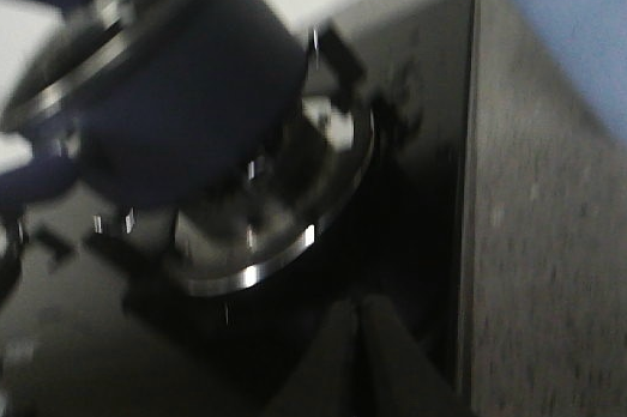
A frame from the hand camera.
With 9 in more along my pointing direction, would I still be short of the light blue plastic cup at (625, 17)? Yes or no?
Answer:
no
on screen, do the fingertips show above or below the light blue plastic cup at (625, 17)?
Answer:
below
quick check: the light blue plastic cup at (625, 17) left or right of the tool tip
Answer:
right
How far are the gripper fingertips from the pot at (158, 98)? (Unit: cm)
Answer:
20
